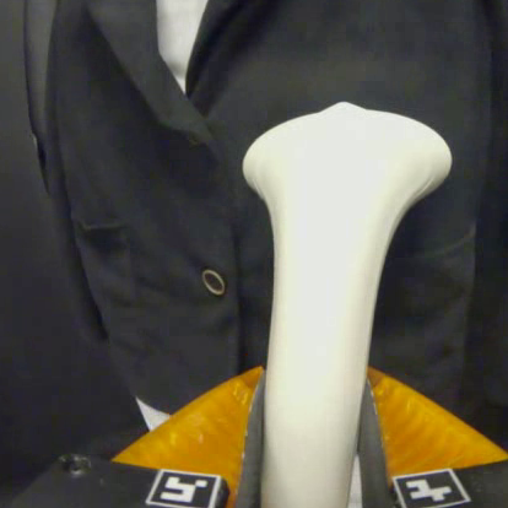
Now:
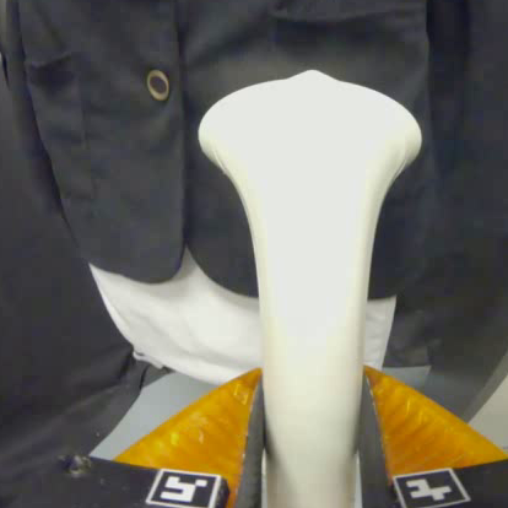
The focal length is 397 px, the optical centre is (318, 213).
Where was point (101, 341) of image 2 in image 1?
[120, 417]
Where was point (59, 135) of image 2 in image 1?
[114, 291]
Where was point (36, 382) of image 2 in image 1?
[51, 446]
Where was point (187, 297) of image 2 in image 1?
hidden
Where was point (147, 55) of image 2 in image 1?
[207, 249]
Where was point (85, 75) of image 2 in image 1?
[141, 248]
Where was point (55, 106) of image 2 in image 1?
[109, 264]
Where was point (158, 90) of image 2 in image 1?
[218, 283]
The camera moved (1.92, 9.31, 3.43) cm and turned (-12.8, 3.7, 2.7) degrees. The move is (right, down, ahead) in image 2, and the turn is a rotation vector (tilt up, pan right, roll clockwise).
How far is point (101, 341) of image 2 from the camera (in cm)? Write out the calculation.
Same point in image 1: (120, 417)
Lens distortion: too large to triangulate
Estimated depth ~ 120.1 cm
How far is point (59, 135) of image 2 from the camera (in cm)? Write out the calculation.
Same point in image 1: (114, 291)
Lens distortion: too large to triangulate
Estimated depth ~ 27.5 cm
